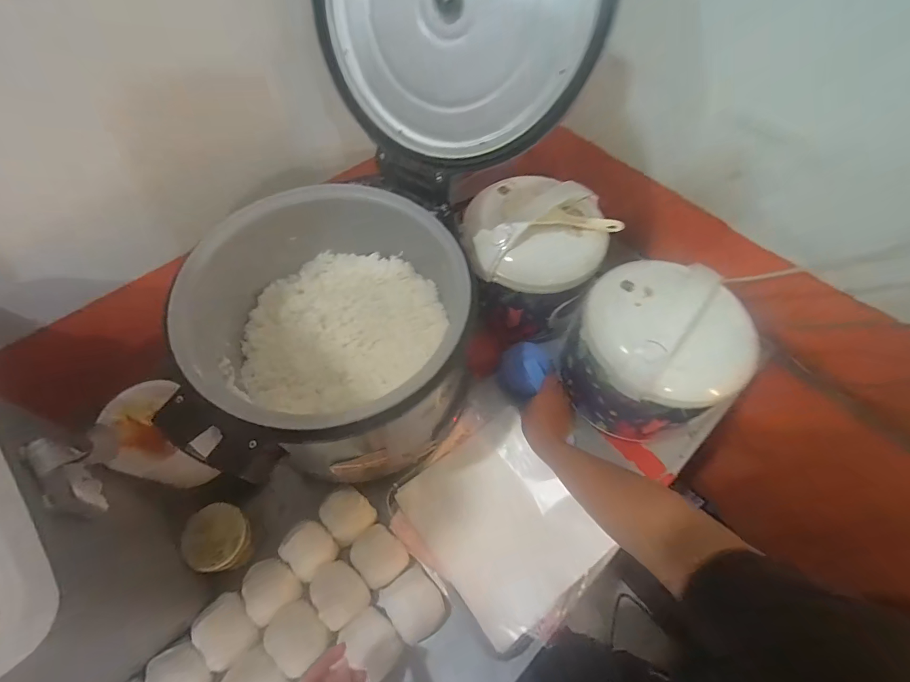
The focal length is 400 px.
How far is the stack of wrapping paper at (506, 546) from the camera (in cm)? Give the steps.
Opposite edges: (424, 468), (550, 635)
Real size ≈ 33.2 cm
Size in the image = √((550 - 424)² + (635 - 468)²) = 209 px
Distance from the camera = focal length · real size / size in the image = 400 · 33.2 / 209 = 63.5 cm
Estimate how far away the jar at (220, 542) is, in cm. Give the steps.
Opposite edges: (180, 539), (252, 538)
Real size ≈ 10.4 cm
Size in the image = √((252 - 180)² + (539 - 538)²) = 72 px
Distance from the camera = focal length · real size / size in the image = 400 · 10.4 / 72 = 57.8 cm
